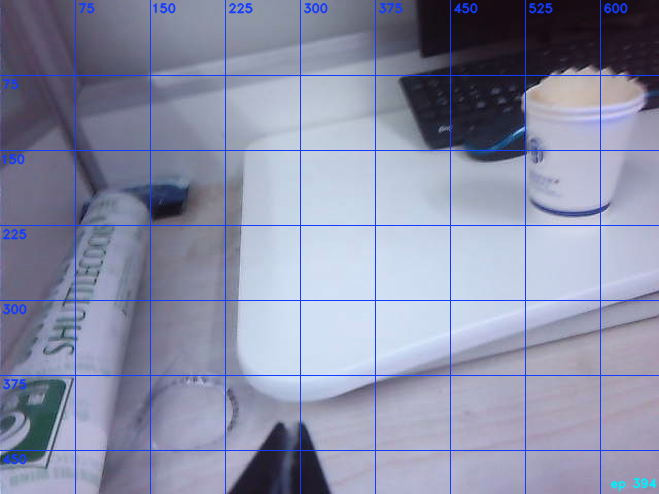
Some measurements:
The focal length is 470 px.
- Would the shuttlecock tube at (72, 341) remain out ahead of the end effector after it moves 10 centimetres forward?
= Yes.
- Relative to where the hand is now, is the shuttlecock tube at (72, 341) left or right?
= left
